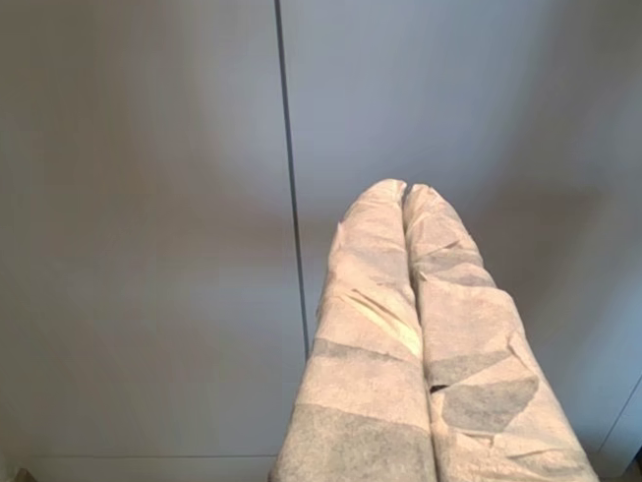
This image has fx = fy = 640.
the cabinet doors at pixel (109, 124) camera distance:
61 cm
point (79, 210) camera distance:
69 cm
point (290, 288) camera distance:
79 cm
point (143, 227) camera distance:
71 cm
